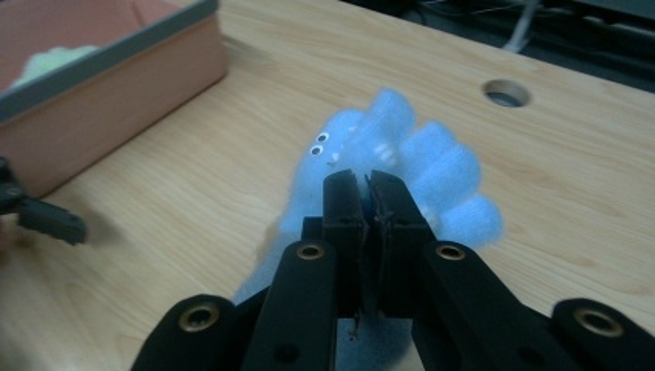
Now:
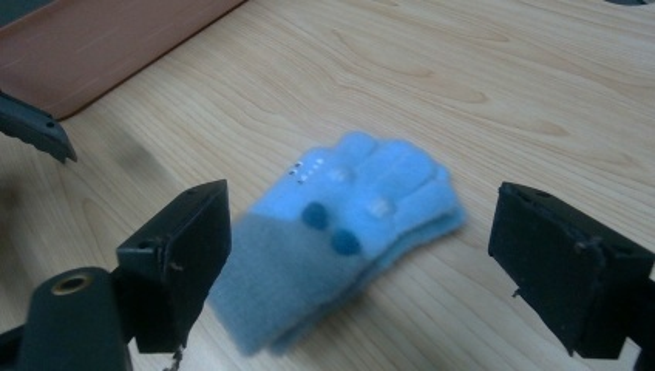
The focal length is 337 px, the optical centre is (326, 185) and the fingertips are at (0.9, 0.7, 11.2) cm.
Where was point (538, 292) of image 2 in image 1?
[477, 357]
